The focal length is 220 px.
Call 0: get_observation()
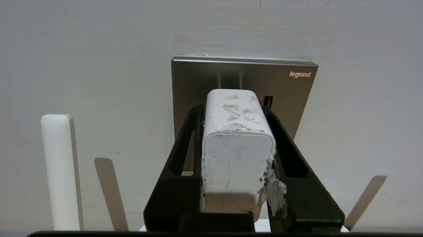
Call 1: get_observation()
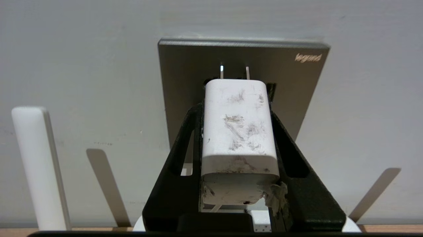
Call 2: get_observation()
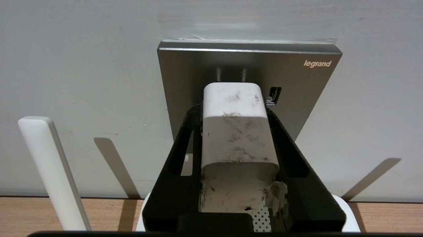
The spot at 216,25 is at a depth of 104 mm.
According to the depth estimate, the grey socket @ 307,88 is 120 mm from the camera.
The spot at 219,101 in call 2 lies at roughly 107 mm from the camera.
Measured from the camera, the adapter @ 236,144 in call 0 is 93 mm away.
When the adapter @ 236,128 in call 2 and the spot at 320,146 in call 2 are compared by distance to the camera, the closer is the adapter @ 236,128 in call 2.
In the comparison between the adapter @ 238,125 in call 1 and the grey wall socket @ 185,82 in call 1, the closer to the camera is the adapter.
